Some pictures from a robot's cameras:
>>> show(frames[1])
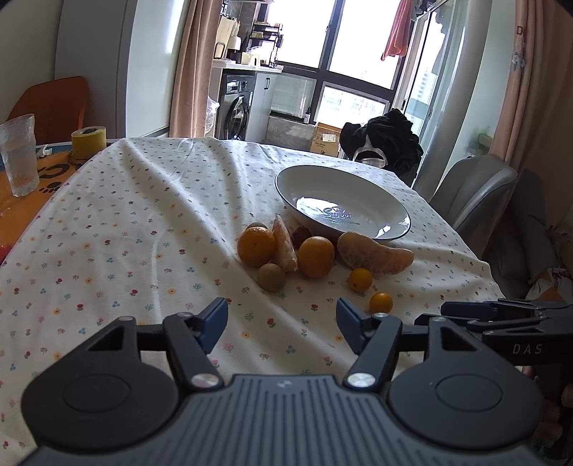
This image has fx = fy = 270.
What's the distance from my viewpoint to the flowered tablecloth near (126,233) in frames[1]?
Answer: 26.3 centimeters
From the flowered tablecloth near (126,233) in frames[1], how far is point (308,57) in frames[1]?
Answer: 289.5 centimeters
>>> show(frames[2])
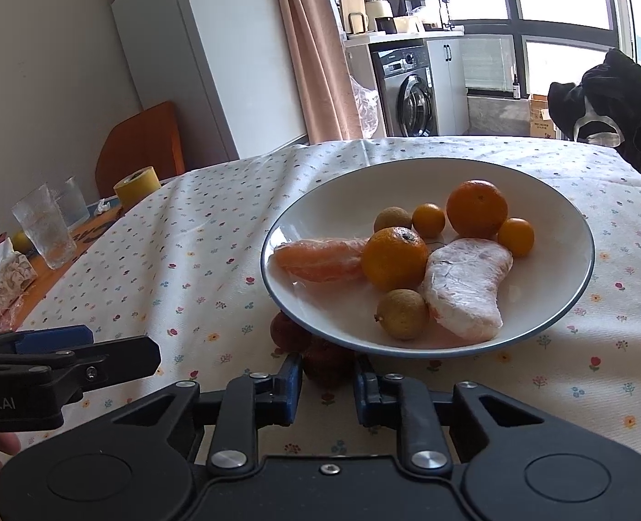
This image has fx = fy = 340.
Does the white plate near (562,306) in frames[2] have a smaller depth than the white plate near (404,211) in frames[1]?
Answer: yes
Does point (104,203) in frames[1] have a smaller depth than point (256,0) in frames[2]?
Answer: yes
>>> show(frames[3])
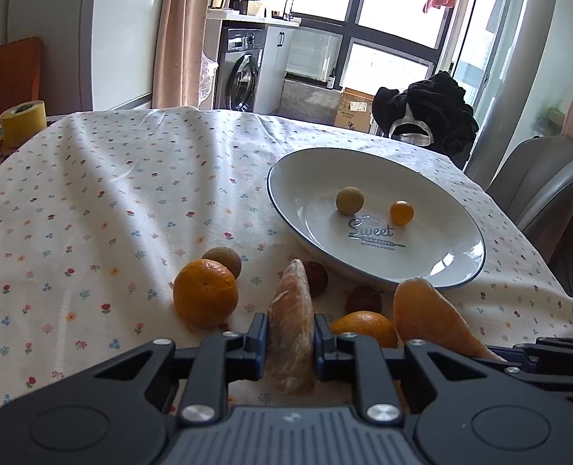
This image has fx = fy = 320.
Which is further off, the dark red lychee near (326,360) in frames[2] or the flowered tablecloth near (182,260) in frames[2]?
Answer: the flowered tablecloth
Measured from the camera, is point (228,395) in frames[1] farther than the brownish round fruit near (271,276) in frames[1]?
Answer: no
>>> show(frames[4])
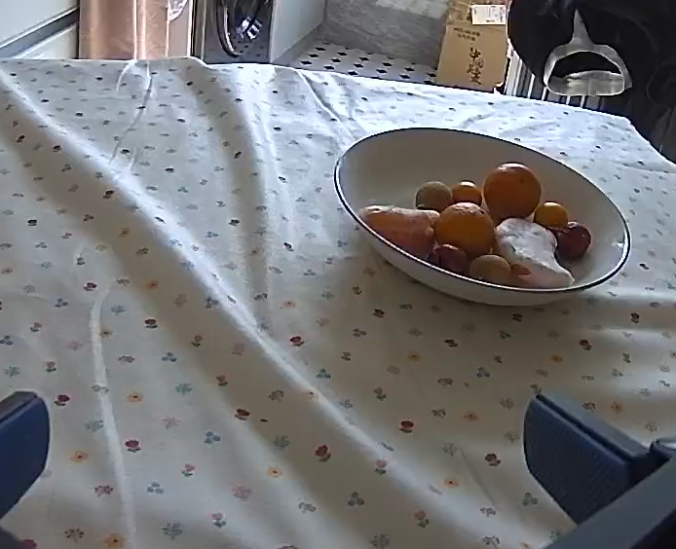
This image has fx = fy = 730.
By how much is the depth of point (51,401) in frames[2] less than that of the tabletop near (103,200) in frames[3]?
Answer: 15.9 centimeters
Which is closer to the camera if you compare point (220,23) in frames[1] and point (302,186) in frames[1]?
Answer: point (302,186) in frames[1]
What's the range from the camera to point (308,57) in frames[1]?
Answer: 237.1 centimeters
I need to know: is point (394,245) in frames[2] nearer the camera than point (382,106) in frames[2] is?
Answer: yes
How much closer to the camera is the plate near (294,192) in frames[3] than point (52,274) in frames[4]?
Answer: 11.4 centimeters
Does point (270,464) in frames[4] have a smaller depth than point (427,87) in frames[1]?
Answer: yes
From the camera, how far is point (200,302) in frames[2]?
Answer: 24.7 centimeters
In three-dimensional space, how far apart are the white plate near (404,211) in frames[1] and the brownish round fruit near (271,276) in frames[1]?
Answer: 24.9 centimeters
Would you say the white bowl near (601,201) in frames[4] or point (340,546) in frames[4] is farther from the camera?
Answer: the white bowl near (601,201) in frames[4]
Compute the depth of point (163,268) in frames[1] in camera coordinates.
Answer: 24.2 centimeters
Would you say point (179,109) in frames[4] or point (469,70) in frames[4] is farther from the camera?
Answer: point (469,70) in frames[4]
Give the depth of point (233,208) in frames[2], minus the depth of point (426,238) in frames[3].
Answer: 8.9 centimeters
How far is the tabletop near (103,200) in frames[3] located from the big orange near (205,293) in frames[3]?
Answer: 14.8 centimeters
